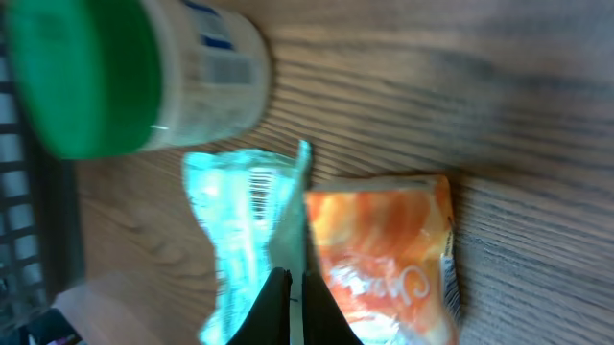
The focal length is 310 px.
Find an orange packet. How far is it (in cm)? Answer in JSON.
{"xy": [380, 217], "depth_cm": 11.2}
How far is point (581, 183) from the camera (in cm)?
9.9
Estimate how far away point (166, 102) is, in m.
0.113
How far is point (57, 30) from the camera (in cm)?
10.3
